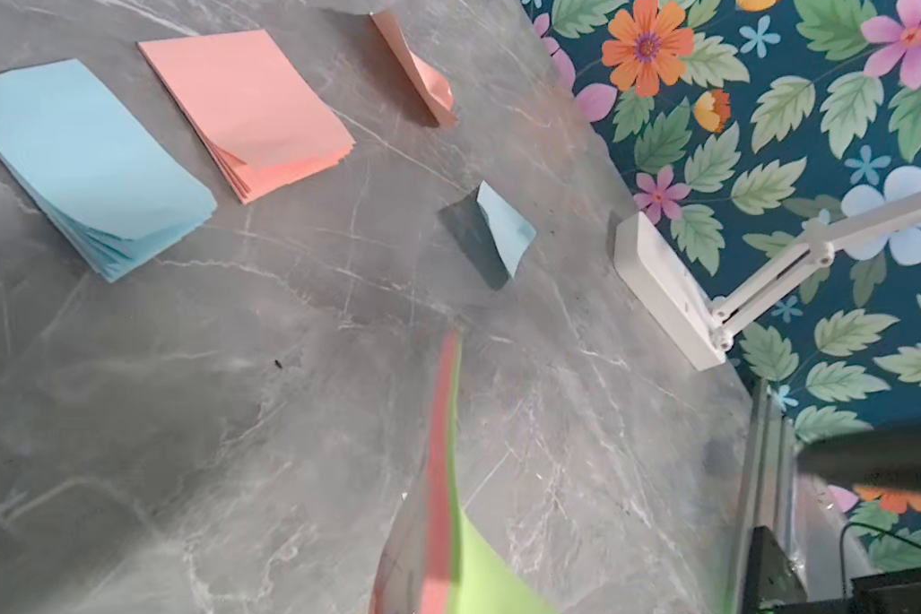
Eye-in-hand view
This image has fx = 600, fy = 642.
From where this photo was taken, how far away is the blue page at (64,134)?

It's 8.3 inches away.

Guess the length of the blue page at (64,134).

Best guess, 3.1 inches.

